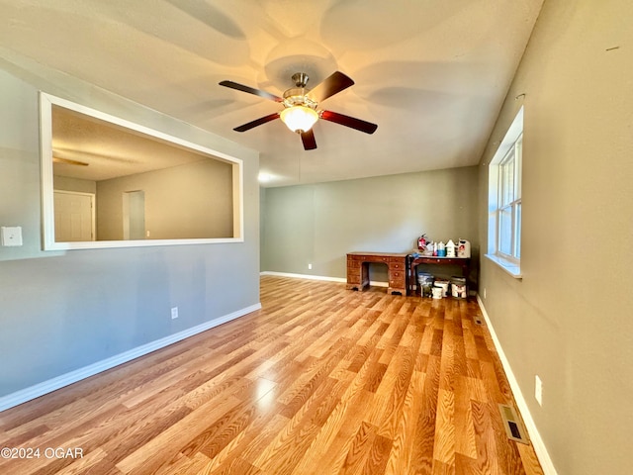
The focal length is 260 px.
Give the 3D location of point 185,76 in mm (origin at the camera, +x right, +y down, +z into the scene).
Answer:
(-1002, -1229, 1954)

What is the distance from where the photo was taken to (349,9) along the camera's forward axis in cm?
136

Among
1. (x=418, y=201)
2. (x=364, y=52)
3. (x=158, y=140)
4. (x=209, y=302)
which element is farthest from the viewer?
(x=418, y=201)

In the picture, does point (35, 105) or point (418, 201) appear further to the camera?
point (418, 201)

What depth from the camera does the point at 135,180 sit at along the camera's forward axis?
201 inches

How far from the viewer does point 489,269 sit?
3209mm

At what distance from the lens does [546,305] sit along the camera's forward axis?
125 centimetres

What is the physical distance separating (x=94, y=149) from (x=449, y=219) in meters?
5.90

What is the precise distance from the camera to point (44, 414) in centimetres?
164

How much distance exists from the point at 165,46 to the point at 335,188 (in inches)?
175

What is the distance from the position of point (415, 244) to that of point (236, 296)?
3.52m

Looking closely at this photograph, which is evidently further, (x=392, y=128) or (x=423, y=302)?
(x=423, y=302)

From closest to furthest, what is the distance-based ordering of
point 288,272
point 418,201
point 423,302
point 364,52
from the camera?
point 364,52 → point 423,302 → point 418,201 → point 288,272

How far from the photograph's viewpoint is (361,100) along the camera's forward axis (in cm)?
228

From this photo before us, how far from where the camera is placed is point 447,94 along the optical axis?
220 centimetres

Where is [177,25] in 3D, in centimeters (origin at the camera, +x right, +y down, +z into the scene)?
(-80, -122, 148)

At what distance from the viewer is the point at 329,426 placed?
1.51 m

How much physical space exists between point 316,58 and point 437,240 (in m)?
4.13

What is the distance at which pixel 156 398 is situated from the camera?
1.78 m

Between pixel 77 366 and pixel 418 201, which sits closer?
pixel 77 366

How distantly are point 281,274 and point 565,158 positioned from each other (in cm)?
606

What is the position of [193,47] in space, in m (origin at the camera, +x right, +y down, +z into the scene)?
(-0.80, -1.23, 1.66)

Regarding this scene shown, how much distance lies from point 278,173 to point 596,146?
15.6 ft
